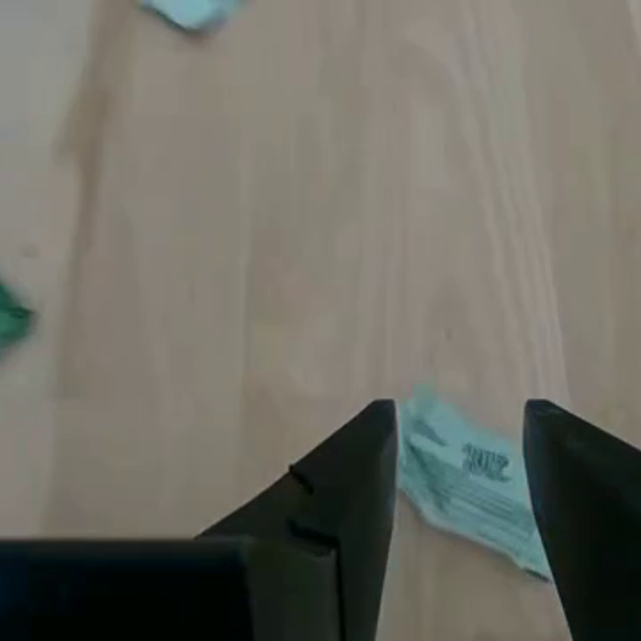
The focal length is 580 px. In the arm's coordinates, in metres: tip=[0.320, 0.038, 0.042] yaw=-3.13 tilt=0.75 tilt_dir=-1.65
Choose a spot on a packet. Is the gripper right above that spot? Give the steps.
Packet: pixel (462, 472)
Where the gripper would land: (428, 458)
Error right in the image ≈ 0.008 m
Error up in the image ≈ -0.003 m
Image right, in the arm's axes = (cos(yaw), sin(yaw)) = (cos(-3.13), sin(-3.13)) = (-1.000, -0.012)
Image up, in the arm's axes = (-sin(yaw), cos(yaw)) = (0.012, -1.000)
Move = error right × image right + error up × image up = 0.008 × (-1.000, -0.012) + (-0.003) × (0.012, -1.000) = (-0.008, 0.003) m
Goal = tip + move = (0.320, 0.038) + (-0.008, 0.003) = (0.312, 0.041) m
Length of the move = √((-0.008)² + 0.003²) = 0.009 m
Lined up (within 0.02 m)? 0.009 < 0.02, so yes
